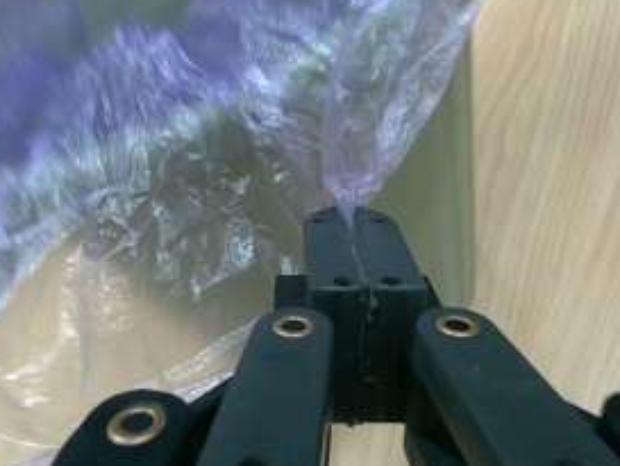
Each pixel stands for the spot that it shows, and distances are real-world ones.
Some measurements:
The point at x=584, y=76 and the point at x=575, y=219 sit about 0.140 metres from each other.
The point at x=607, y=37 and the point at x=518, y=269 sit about 0.231 metres from each other.
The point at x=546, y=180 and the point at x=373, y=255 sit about 0.259 metres from each other.
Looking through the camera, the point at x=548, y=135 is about 0.342 metres away.
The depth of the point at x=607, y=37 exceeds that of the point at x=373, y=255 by 0.285 metres.
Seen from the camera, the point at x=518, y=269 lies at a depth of 0.282 metres.
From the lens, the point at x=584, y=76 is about 0.368 metres away.
